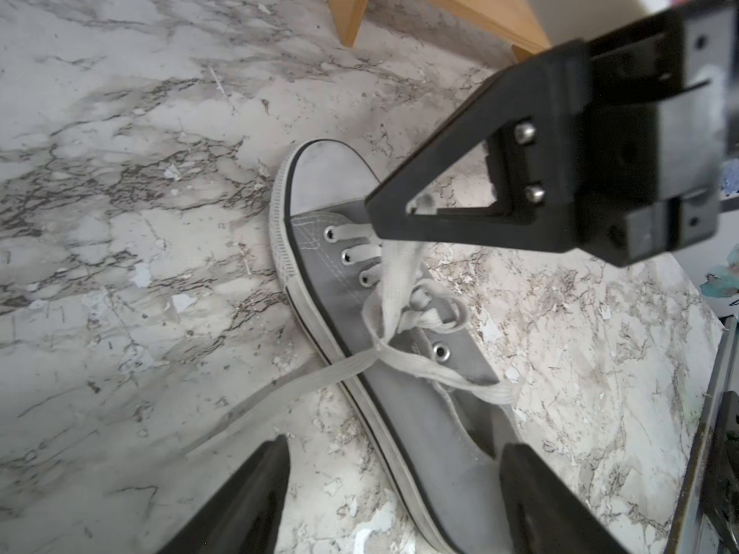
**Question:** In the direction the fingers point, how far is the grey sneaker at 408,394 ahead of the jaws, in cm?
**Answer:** 7cm

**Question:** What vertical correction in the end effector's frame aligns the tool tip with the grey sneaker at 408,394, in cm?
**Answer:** down: 5cm

